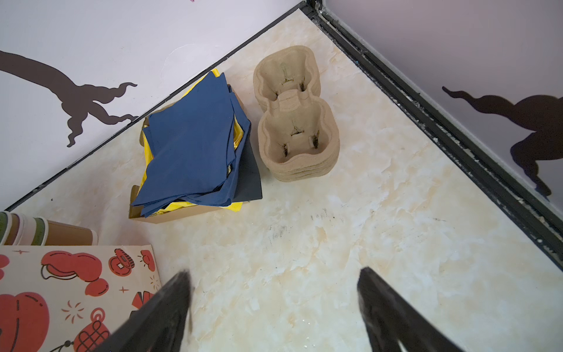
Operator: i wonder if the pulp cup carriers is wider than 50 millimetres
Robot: yep
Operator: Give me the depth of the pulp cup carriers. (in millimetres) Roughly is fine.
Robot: 305 millimetres
